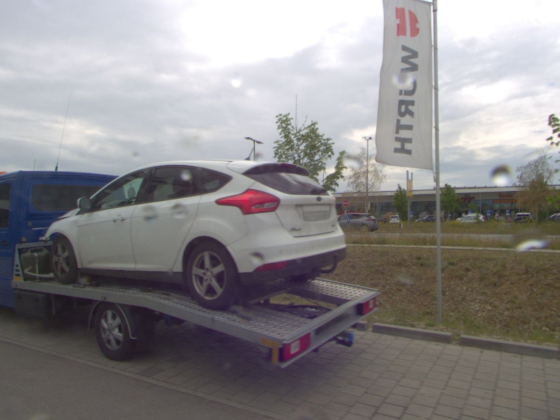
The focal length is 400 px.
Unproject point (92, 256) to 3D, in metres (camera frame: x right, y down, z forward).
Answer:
(-2.28, 0.55, 4.85)

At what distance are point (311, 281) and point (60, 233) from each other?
3487 millimetres

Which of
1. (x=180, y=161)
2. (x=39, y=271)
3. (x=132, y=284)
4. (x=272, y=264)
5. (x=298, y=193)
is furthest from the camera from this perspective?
(x=39, y=271)

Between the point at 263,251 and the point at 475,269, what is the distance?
9.84 metres

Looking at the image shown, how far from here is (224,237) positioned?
11.9ft

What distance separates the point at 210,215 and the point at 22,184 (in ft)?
12.4

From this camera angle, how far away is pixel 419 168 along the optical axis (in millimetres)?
9867

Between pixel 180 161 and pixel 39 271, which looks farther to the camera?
pixel 39 271

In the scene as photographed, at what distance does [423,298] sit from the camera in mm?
11023

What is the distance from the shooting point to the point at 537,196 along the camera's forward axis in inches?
1299

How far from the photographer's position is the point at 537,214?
32952mm

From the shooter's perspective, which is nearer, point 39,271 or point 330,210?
point 330,210

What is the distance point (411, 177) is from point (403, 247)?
1899 centimetres

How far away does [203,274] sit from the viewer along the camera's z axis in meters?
3.76

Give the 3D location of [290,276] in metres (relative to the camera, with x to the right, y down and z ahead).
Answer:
(0.09, 0.57, 3.53)

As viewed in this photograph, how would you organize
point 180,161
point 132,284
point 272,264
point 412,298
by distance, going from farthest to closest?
point 412,298 > point 132,284 > point 180,161 > point 272,264

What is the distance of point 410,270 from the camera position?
39.3 ft

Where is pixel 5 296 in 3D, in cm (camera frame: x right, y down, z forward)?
(-415, 127, 603)

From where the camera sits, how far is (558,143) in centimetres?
754

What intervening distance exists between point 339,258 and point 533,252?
10.8m

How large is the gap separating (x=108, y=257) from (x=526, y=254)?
11768 mm

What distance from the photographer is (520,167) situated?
33261 mm
